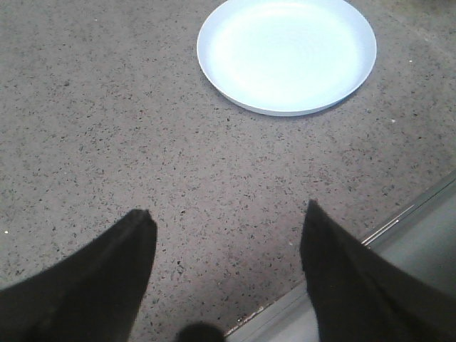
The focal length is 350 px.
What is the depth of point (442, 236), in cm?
27.0
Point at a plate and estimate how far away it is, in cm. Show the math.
Pixel: (282, 57)
Endpoints: (198, 58), (375, 58)
Size in the image = 375 - 198 = 177 px
Real size ≈ 17.7 cm
Depth = focal length * real size / size in the image = 350 * 17.7 / 177 = 35.0 cm
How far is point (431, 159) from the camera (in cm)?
30.7
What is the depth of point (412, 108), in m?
0.336
